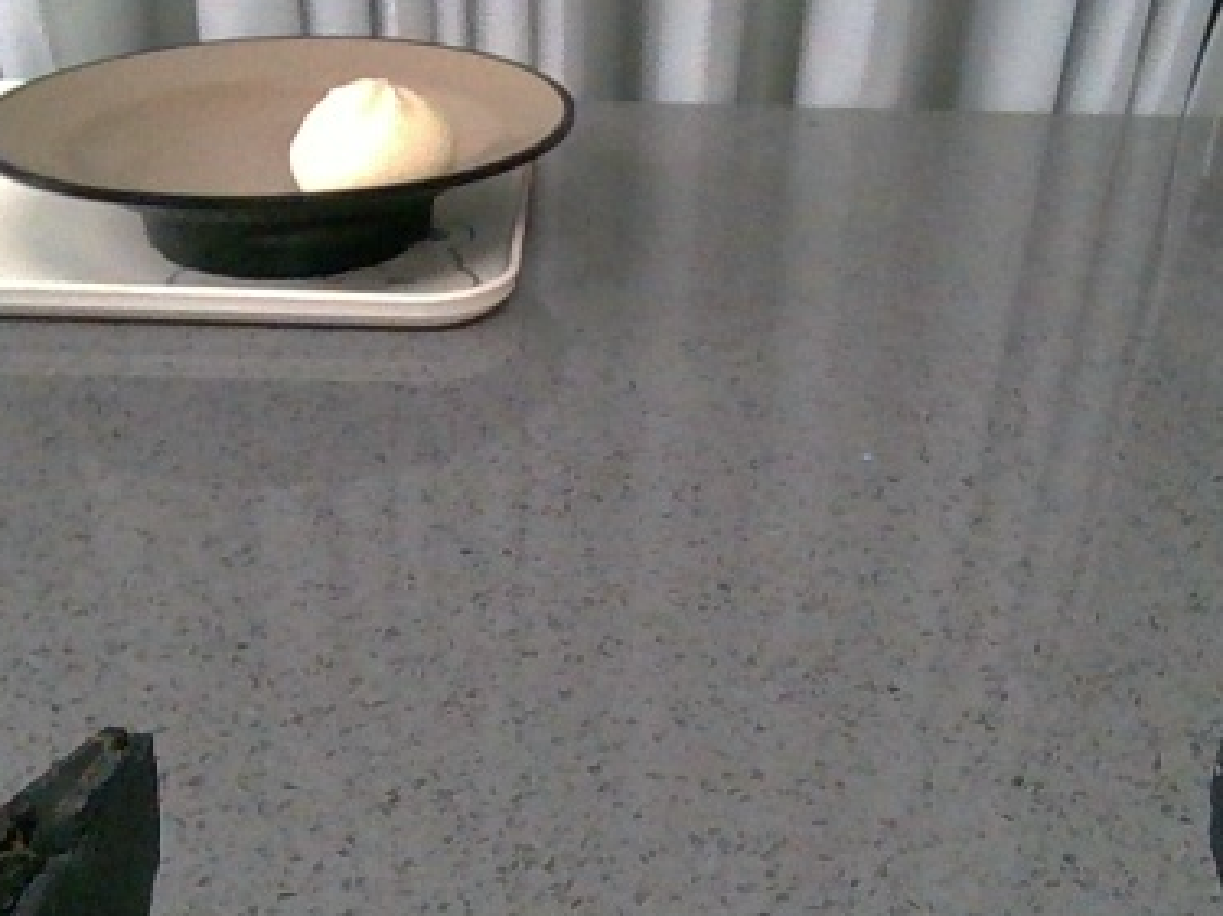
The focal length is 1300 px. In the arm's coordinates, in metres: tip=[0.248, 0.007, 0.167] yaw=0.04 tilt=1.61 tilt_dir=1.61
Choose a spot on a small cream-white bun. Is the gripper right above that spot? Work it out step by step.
Small cream-white bun: pixel (373, 132)
Spot straight below the gripper: below the picture
Offset right in the picture ≈ -0.071 m
Offset up in the picture ≈ 0.369 m
Picture right, in the arm's axes = (cos(yaw), sin(yaw)) = (cos(0.04), sin(0.04)) = (0.999, 0.040)
Picture up, in the arm's axes = (-sin(yaw), cos(yaw)) = (-0.040, 0.999)
Move = offset right · picture right + offset up · picture up = -0.071 · (0.999, 0.040) + 0.369 · (-0.040, 0.999) = (-0.086, 0.366) m
Target = tip + move = (0.248, 0.007) + (-0.086, 0.366) = (0.162, 0.373) m
Length of the move = √((-0.086)² + 0.366²) = 0.376 m
Lined up (within 0.02 m)? 0.376 ≥ 0.02, so no
